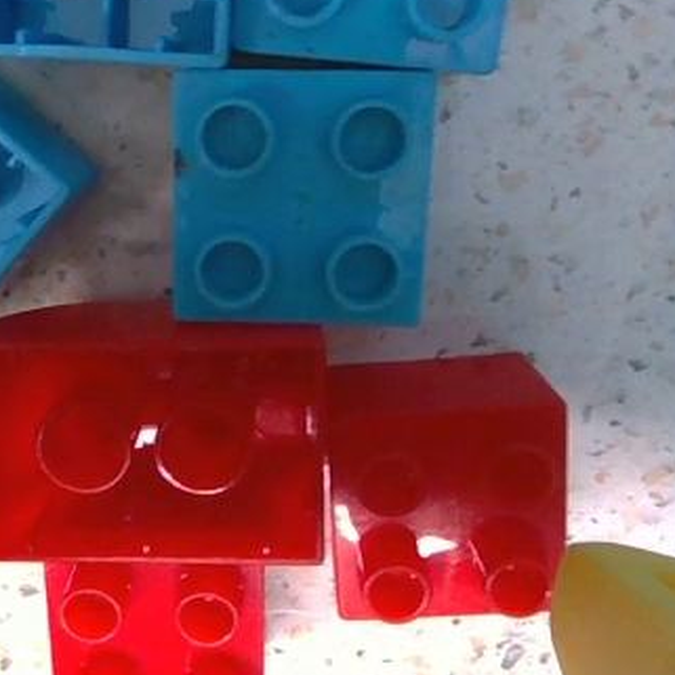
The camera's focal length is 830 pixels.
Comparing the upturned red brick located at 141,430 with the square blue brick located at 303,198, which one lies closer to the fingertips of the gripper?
The upturned red brick
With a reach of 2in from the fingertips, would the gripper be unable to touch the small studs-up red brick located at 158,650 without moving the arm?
No
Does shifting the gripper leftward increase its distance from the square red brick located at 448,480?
Yes
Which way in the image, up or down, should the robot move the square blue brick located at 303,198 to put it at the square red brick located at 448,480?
Down
